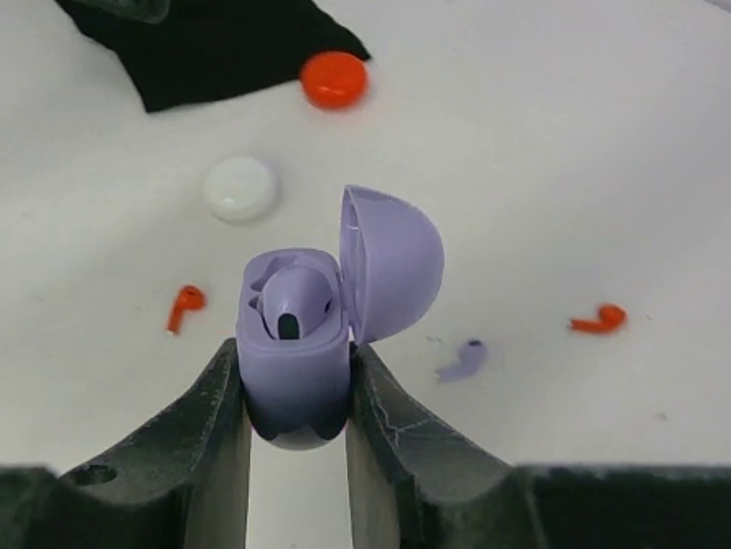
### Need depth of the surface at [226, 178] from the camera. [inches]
16.4 inches

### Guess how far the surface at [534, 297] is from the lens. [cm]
39.4 centimeters

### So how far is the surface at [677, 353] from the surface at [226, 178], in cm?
29.1 centimeters

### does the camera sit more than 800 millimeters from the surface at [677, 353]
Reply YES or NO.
NO

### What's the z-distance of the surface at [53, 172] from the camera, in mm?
436 millimeters

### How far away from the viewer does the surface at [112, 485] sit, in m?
0.067 meters

